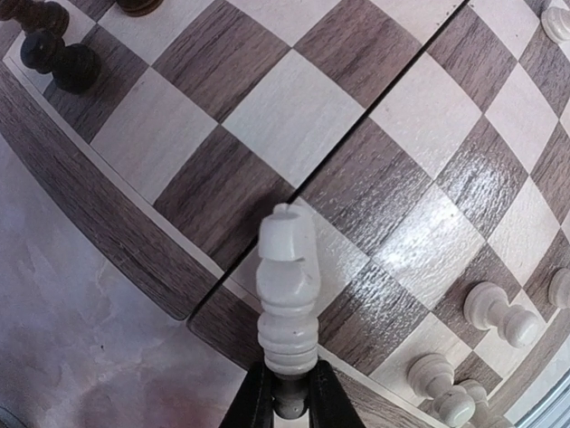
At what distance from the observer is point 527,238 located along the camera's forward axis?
0.094 m

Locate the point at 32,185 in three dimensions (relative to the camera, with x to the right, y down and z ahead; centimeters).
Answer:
(-11.1, -1.2, 11.0)

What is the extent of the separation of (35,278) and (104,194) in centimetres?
7.5

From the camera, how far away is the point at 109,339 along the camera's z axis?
118 millimetres

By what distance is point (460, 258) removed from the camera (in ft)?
0.307

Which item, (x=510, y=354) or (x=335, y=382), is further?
(x=510, y=354)

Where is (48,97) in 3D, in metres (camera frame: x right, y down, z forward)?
(-0.080, -0.039, 0.082)

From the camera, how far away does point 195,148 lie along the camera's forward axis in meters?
0.086

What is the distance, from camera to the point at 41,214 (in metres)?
0.111

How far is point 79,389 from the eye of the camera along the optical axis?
0.397ft

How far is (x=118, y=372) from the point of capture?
120 mm

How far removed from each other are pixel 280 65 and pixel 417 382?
0.359ft

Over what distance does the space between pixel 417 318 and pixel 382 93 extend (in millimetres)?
72

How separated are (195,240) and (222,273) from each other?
0.012m

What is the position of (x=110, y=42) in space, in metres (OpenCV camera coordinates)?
(-0.056, -0.055, 0.082)

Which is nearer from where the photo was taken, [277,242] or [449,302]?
[277,242]

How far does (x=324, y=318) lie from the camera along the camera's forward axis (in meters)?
0.093

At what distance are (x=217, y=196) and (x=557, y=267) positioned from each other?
135mm

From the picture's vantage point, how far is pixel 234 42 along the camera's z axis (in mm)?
83

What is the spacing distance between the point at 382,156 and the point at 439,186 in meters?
0.021
